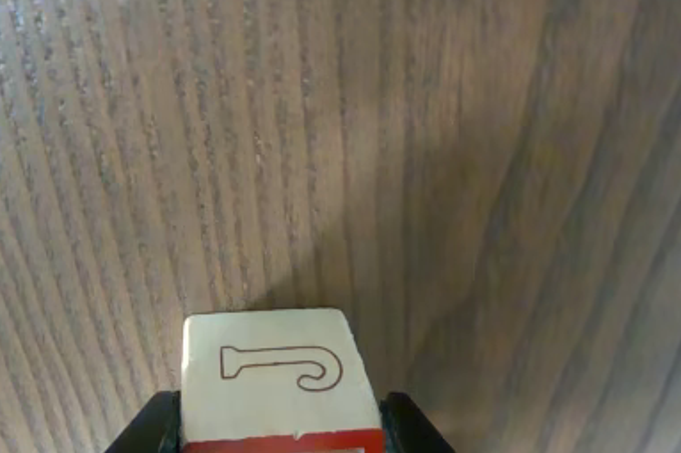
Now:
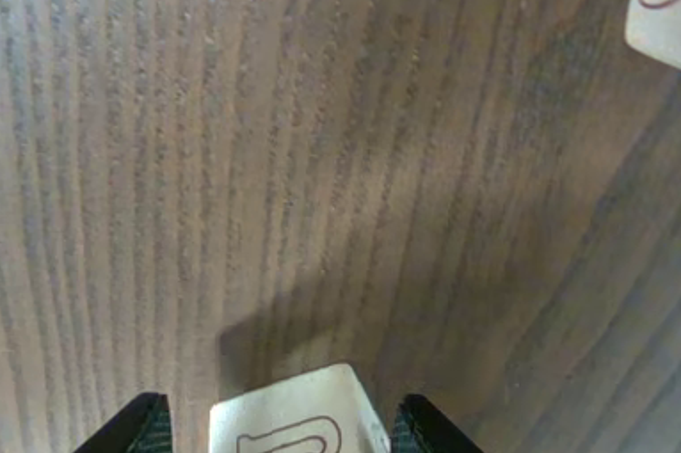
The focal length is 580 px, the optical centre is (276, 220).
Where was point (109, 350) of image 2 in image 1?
[54, 291]
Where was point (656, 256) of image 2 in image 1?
[623, 78]
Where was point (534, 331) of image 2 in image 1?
[508, 191]
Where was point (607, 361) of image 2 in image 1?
[596, 214]
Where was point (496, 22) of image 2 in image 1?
out of view
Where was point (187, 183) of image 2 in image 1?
[85, 79]
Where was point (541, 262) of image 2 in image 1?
[496, 106]
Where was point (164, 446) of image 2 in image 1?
on the gripper
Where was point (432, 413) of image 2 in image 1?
on the gripper
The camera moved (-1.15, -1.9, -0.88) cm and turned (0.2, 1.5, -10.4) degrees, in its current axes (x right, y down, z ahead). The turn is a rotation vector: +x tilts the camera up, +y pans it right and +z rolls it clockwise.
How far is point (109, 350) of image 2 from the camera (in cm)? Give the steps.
Same point in image 1: (54, 291)
Lens distortion: small
Corrected for the turn = (54, 291) rotated by (-0.2, -1.5, 10.4) degrees = (27, 251)
Parallax in y = 251 − 350 = -99 px
Pixels from centre = 251 − 220 = 31 px
Depth = (focal length × move down − pixels from centre × move ahead) ÷ parallax = (580 × (-1.9) − 31 × (-0.88)) ÷ (-99) = (-1102 − (-27.28)) ÷ (-99) = -1074.72 ÷ (-99) = 10.9 cm
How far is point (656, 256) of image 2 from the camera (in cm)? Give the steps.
Same point in image 1: (623, 78)
Lens distortion: small
Corrected for the turn = (623, 78) rotated by (-0.2, -1.5, 10.4) degrees = (622, 145)
Parallax in y = 145 − 256 = -111 px
Pixels from centre = 145 − 220 = -75 px
Depth = (focal length × move down − pixels from centre × move ahead) ÷ parallax = (580 × (-1.9) − (-75) × (-0.88)) ÷ (-111) = (-1102 − 66) ÷ (-111) = -1168 ÷ (-111) = 10.5 cm
